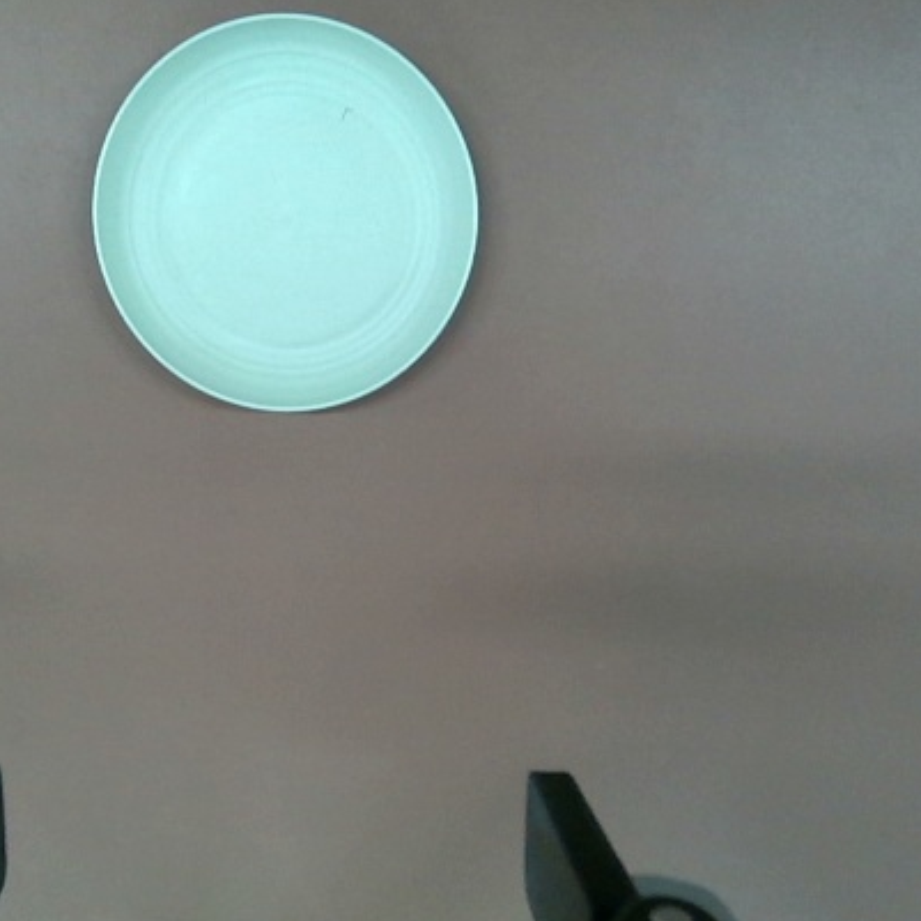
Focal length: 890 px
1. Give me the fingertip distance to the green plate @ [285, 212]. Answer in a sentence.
The distance from the fingertips to the green plate is 43.5 cm.
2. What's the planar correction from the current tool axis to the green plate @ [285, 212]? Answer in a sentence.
The in-plane displacement from the gripper axis to the green plate @ [285, 212] amounts to 1.3 cm to the left and 17.0 cm up.
